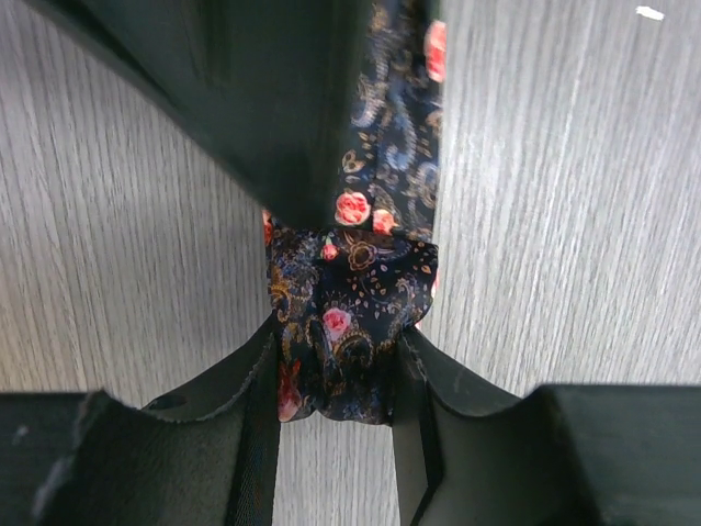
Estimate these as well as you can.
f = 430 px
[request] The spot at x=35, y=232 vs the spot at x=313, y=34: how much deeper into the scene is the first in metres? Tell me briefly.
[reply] 0.076 m behind.
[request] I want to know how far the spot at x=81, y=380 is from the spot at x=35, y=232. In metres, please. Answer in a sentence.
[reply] I get 0.057 m.
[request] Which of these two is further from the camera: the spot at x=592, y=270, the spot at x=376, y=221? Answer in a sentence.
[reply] I'd go with the spot at x=592, y=270.
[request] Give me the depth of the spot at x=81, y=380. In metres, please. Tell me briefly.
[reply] 0.158 m or so.
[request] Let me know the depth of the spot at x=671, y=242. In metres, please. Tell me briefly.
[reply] Close to 0.155 m.
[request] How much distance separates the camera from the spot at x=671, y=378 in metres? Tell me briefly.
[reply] Approximately 0.175 m.
